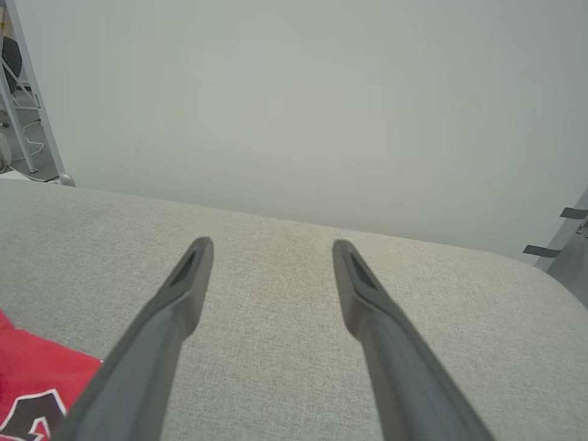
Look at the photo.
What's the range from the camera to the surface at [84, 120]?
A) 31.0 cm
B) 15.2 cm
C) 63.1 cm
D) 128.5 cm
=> C) 63.1 cm
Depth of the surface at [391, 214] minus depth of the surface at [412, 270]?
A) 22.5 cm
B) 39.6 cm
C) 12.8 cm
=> A) 22.5 cm
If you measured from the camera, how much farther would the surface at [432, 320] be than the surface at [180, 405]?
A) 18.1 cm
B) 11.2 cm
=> B) 11.2 cm
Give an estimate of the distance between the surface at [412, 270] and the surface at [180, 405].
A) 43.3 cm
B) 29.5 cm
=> B) 29.5 cm
